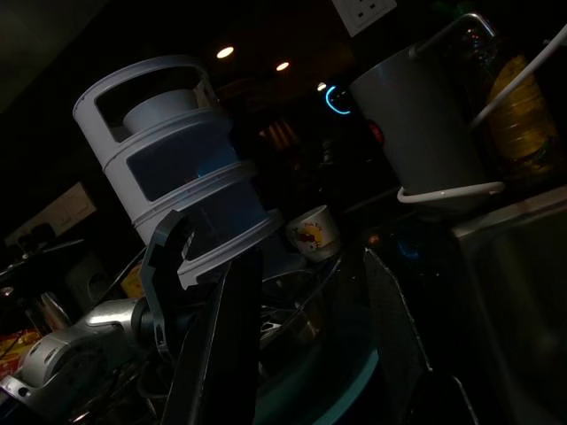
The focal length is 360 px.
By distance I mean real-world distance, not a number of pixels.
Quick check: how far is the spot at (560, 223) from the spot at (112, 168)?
About 62.3 centimetres, straight-line.
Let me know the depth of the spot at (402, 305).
It's about 7.9 centimetres away.
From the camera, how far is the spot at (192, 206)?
55.5 centimetres.
